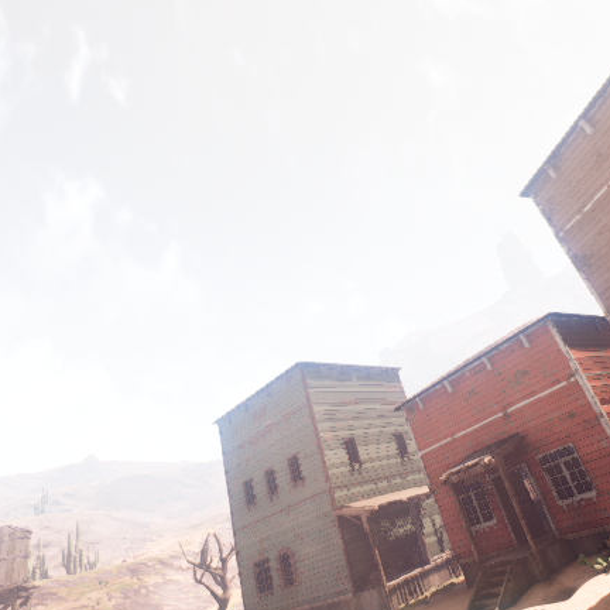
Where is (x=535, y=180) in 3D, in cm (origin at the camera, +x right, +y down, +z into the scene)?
(790, -425, 1431)

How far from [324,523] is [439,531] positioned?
720 centimetres

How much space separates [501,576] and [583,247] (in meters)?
10.0

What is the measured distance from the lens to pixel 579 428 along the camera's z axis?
13293mm

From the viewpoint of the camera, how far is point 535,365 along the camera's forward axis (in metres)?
14.6

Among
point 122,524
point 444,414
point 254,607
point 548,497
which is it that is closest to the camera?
point 548,497

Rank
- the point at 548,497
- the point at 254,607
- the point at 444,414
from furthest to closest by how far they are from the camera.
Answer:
the point at 254,607
the point at 444,414
the point at 548,497

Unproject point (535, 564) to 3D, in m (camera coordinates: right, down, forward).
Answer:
(6.61, 7.34, 12.53)

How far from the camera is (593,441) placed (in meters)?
12.9

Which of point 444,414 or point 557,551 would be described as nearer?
point 557,551

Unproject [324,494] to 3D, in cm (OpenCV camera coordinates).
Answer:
(103, 856, 2103)

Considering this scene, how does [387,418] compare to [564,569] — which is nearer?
[564,569]

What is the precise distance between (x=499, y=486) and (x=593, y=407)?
474 centimetres

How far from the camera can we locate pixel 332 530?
20.3 m

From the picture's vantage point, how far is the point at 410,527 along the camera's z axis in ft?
74.1

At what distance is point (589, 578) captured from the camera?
423 inches

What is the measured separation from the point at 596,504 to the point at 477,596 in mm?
4398

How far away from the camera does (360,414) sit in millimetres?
24547

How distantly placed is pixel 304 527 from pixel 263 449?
4.66 meters

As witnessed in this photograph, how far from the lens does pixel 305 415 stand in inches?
895

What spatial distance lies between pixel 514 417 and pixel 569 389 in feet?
7.61

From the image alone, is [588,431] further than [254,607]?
No

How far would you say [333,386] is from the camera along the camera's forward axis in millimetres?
24356
